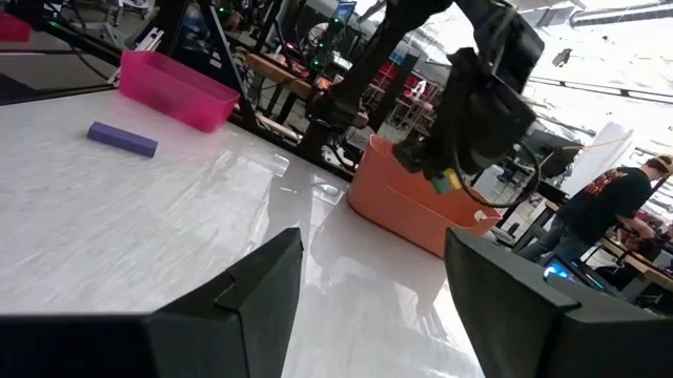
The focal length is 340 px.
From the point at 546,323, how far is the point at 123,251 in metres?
0.311

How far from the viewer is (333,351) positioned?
305 millimetres

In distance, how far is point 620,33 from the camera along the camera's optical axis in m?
3.748

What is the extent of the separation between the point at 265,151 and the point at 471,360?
1.590 feet

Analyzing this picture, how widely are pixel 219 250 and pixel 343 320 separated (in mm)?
144

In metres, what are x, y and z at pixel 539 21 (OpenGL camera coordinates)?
(2.605, 2.114, -4.268)

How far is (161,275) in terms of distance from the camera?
11.15 inches

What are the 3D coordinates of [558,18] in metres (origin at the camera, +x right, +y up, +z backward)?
(2.728, 2.067, -4.093)

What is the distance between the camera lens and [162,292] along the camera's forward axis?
0.883 feet

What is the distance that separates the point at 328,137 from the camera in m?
0.739

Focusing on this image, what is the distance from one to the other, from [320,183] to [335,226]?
15.4cm

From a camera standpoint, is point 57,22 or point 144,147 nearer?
point 144,147

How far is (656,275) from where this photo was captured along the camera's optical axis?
8.560 feet

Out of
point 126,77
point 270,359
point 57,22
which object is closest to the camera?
point 270,359

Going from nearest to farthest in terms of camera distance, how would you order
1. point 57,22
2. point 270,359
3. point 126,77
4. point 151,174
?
point 270,359, point 151,174, point 126,77, point 57,22

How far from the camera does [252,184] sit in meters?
0.518

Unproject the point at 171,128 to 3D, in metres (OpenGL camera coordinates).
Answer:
(-0.257, 0.099, -0.550)

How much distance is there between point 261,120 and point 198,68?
0.186 metres

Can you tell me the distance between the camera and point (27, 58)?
20.34 inches

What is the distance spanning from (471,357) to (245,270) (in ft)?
1.364

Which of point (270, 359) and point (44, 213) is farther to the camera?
point (44, 213)

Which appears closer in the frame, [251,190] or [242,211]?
[242,211]

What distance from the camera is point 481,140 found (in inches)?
16.91
